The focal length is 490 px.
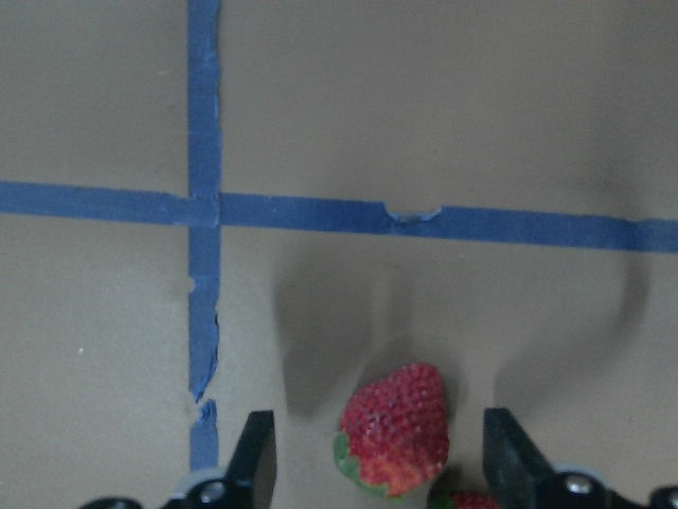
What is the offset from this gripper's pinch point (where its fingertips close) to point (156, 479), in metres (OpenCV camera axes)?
(-0.074, 0.017, 0.003)

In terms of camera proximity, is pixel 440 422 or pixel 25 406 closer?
pixel 440 422

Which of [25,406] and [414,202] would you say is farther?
[25,406]

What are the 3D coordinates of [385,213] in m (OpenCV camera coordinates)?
(0.013, -0.012, 0.141)

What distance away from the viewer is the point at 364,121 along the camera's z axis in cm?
13.6

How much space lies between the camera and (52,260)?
14.9 cm

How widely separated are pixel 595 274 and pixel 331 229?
3.05 inches

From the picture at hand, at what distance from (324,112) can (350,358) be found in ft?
0.240

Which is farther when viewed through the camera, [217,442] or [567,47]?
[217,442]

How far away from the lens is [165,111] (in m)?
0.138

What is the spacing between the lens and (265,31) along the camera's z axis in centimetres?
13.2

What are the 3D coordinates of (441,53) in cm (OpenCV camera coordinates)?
(2.7, -5.4, 13.1)

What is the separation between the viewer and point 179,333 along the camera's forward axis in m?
0.152

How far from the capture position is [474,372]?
0.150 metres

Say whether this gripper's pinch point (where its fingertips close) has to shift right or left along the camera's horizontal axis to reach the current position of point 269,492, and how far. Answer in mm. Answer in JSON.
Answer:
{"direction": "left", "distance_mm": 33}

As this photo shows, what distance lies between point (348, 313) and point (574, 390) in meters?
0.073

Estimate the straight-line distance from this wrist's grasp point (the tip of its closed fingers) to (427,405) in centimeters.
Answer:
3.2

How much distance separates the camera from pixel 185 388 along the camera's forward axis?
0.156 metres

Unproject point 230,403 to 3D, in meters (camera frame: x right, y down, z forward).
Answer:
(-0.035, 0.047, 0.157)

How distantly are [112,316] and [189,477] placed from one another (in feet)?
0.195

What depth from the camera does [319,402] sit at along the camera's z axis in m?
0.155

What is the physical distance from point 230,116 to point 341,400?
91mm

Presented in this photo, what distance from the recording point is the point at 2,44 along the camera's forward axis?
13.7cm

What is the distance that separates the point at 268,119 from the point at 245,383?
0.081 meters
